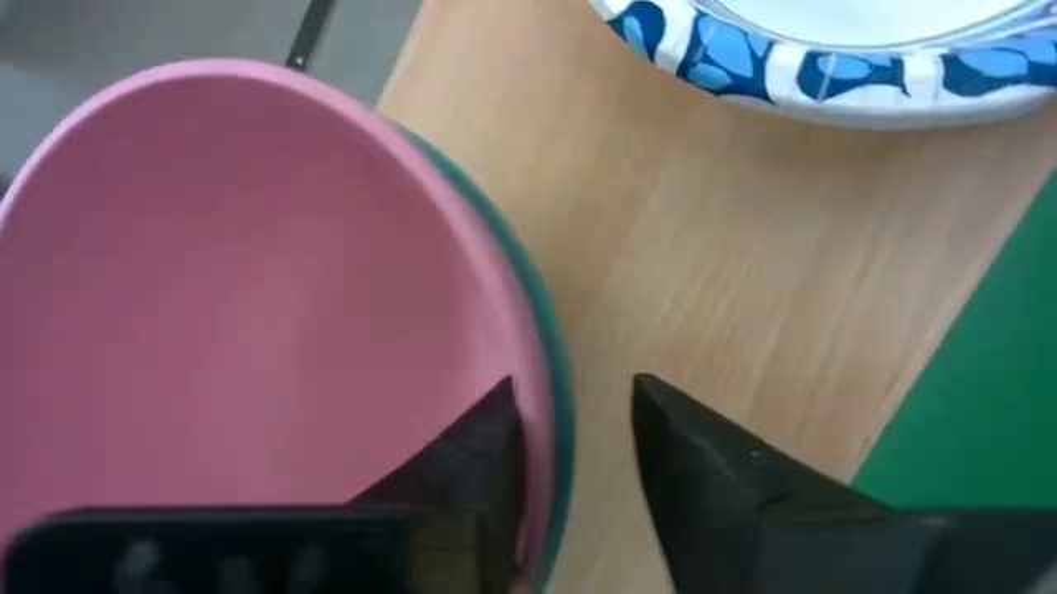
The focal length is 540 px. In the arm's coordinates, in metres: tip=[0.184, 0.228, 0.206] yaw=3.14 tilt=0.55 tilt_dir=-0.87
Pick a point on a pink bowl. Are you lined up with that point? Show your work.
Pink bowl: at (250, 281)
Spot straight below the gripper: (582, 395)
Gap right in the picture ≈ -0.093 m
Gap up in the picture ≈ 0.027 m
Picture right, in the arm's axes = (cos(yaw), sin(yaw)) = (cos(3.14), sin(3.14)) = (-1.000, 0.002)
Picture up, in the arm's axes = (-sin(yaw), cos(yaw)) = (-0.002, -1.000)
Move = gap right · picture right + gap up · picture up = -0.093 · (-1.000, 0.002) + 0.027 · (-0.002, -1.000) = (0.093, -0.027) m
Goal = tip + move = (0.184, 0.228) + (0.093, -0.027) = (0.277, 0.201) m
Length of the move = √(0.093² + (-0.027)²) = 0.097 m
Lined up (within 0.02 m)? 0.097 ≥ 0.02, so no
